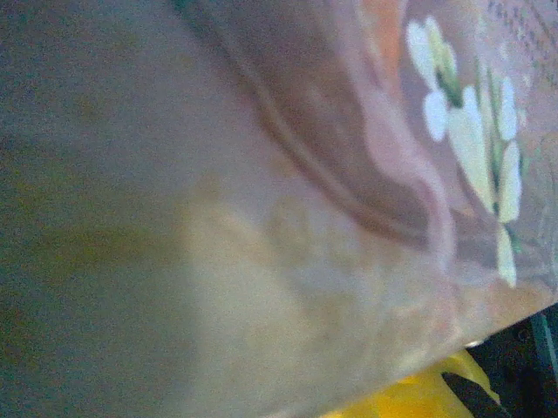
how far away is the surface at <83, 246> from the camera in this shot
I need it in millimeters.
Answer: 36
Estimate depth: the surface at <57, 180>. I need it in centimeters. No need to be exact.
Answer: 4
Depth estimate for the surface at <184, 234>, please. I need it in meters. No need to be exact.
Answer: 0.04
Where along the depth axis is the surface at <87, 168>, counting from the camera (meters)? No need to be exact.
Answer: 0.04
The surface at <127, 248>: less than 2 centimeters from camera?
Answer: No.
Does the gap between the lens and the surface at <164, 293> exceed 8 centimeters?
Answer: No.
